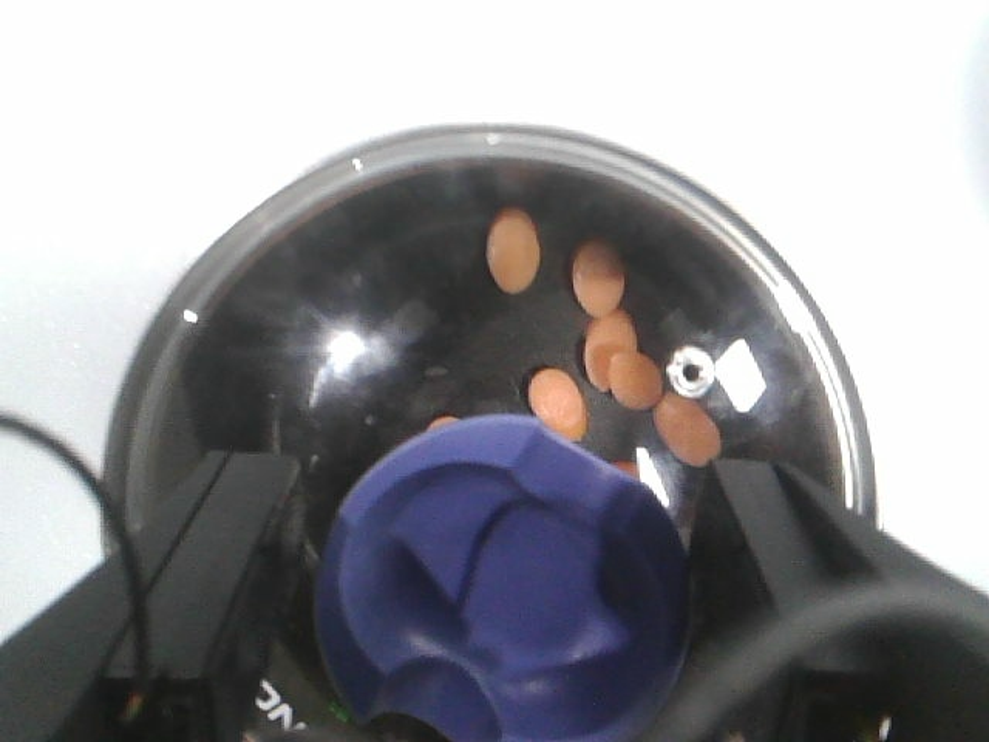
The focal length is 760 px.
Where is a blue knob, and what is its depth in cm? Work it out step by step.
Position in the image: (502, 580)
Edge pixels: (319, 578), (685, 578)
Size in pixels = 685 − 319 = 366 px
True size ≈ 5.1 cm
Distance = focal length × true size / size in pixels = 760 × 5.1 / 366 = 10.6 cm
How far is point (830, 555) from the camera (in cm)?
9.3
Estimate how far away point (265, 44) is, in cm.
23.9
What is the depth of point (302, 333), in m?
0.230
